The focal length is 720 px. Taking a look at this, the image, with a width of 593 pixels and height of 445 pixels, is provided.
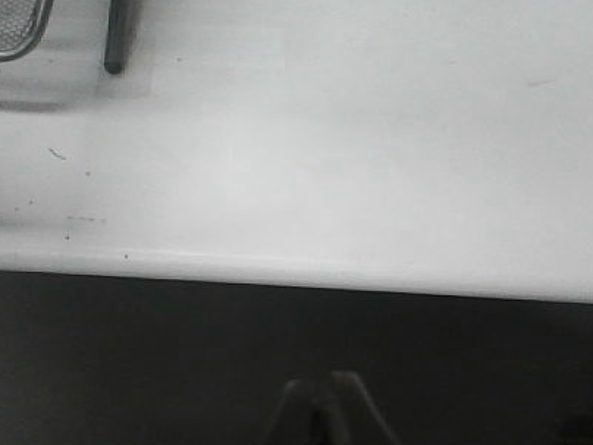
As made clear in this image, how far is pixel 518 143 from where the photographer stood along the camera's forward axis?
0.40 metres

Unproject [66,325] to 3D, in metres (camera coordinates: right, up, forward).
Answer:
(-0.316, -0.142, 1.007)

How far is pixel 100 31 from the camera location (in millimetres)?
429

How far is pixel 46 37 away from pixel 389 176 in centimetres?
21.4

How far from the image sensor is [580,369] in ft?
3.33

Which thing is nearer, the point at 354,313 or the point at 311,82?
the point at 311,82

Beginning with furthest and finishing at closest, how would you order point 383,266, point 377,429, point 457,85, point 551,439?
point 551,439, point 457,85, point 383,266, point 377,429

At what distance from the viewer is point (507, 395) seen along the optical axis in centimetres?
100.8

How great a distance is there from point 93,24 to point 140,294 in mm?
588

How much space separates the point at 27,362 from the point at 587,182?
876 mm

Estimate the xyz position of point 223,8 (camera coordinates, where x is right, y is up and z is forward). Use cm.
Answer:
(-4.3, 12.8, 43.8)

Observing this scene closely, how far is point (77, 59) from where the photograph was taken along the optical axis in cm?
42.2

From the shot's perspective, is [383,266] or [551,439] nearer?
[383,266]

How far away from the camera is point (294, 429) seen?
0.09 meters

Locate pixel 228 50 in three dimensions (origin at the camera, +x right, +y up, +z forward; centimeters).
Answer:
(-4.0, 10.0, 42.6)

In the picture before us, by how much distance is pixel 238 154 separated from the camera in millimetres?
400

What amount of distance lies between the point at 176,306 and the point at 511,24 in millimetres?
669

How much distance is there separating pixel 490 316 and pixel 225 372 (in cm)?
38.8

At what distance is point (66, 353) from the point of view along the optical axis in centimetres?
105.0

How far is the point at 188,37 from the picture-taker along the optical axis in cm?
42.9

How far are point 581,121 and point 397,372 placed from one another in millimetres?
667

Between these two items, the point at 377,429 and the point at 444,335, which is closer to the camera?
the point at 377,429

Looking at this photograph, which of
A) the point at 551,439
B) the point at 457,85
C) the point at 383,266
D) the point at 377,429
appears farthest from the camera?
the point at 551,439
